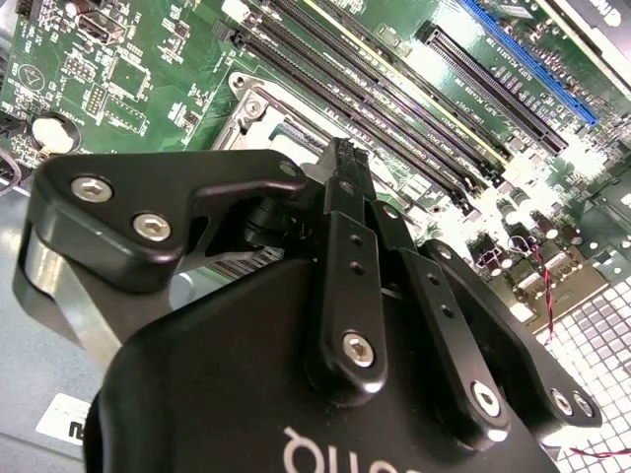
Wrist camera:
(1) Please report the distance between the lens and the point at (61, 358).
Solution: Around 17.4 centimetres.
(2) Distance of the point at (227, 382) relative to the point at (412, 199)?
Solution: Around 18.1 centimetres.
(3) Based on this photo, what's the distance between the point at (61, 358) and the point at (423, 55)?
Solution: Around 21.4 centimetres.
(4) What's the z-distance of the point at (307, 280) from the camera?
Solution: Around 8.9 centimetres.
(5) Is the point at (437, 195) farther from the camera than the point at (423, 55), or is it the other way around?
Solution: The point at (437, 195).
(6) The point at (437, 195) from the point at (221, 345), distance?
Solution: Around 18.2 centimetres.
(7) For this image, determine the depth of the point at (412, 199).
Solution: Around 22.2 centimetres.
